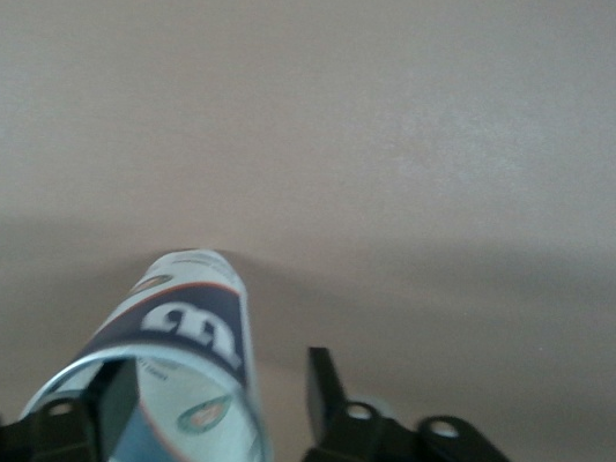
**Move the end effector until it points at the can at (x=184, y=320) — how far in each direction, sideways and vertical in centimetres? Leave out the unit. Use signs: + is right and up.**
-1.3, 2.5

**Compute the depth of the can at (x=184, y=320) in camera coordinates. Answer in centimetres. Leave out the unit.**
16.0

